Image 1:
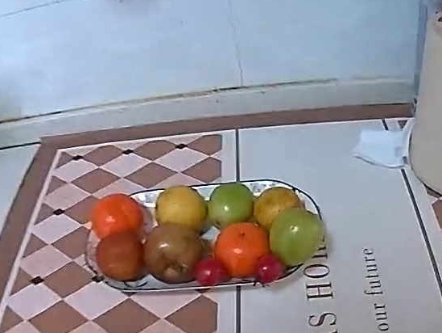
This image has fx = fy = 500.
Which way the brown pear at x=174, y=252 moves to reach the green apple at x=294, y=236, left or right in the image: right.
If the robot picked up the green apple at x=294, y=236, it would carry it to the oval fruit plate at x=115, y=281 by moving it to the left in the frame.
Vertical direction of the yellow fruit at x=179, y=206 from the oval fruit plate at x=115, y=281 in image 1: up
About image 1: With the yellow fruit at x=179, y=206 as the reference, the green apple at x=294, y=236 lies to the right in the picture.
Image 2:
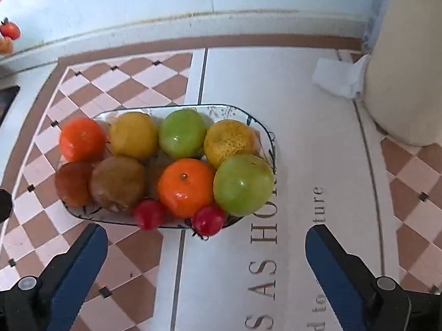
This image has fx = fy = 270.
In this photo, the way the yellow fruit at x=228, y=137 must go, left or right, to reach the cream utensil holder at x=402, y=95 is right.
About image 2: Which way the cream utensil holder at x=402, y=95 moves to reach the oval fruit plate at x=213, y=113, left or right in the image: left.
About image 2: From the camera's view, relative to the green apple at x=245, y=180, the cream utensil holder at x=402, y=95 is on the right.
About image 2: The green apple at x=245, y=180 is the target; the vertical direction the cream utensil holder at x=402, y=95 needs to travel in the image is down.
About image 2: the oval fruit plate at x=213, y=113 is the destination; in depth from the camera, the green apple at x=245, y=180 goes farther
